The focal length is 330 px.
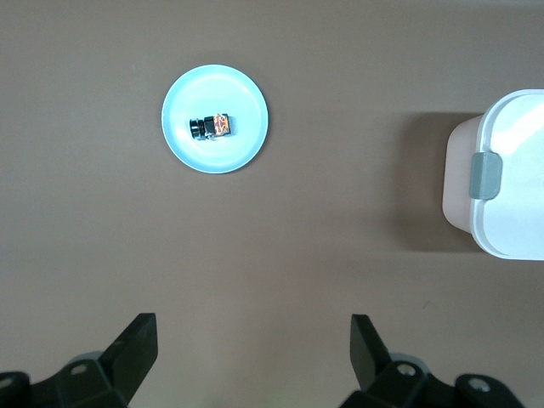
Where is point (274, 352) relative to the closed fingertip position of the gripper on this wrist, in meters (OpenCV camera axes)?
(0.011, 0.223, 0.483)

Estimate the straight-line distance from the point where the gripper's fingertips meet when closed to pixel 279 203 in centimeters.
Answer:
45.1

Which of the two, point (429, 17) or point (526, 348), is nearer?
point (429, 17)

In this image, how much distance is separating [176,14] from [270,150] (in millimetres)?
285

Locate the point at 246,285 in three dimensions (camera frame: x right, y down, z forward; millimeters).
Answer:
(-54, 148, 629)

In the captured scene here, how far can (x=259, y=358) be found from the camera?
649 mm

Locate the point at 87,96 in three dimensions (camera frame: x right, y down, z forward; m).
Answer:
(-0.334, -0.198, 0.582)

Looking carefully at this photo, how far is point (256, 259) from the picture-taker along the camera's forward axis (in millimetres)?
623

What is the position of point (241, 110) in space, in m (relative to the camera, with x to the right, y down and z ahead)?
(-0.058, -0.172, 0.581)

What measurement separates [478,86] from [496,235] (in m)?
0.290

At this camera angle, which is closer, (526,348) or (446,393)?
(446,393)

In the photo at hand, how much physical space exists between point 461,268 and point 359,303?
0.206 metres

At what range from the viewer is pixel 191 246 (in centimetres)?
61.8

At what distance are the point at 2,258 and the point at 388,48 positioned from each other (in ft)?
2.653

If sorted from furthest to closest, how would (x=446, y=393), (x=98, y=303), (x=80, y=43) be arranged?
(x=98, y=303) → (x=80, y=43) → (x=446, y=393)

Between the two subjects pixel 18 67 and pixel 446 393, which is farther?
pixel 18 67

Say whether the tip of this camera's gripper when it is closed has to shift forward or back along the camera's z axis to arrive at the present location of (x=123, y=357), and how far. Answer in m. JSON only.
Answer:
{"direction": "back", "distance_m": 0.047}

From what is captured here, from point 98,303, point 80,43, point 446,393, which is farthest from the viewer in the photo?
point 98,303

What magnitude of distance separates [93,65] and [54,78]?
0.237 ft

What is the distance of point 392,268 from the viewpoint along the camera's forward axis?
62.8 cm

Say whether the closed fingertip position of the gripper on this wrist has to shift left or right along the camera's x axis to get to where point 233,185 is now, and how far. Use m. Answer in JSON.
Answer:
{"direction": "left", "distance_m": 0.065}

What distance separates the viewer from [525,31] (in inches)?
22.67

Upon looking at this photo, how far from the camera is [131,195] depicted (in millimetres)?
605

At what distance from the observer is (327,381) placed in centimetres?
65.6

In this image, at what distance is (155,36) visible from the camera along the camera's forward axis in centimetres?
57.1

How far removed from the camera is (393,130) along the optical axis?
595 millimetres

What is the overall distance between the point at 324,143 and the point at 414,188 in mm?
188
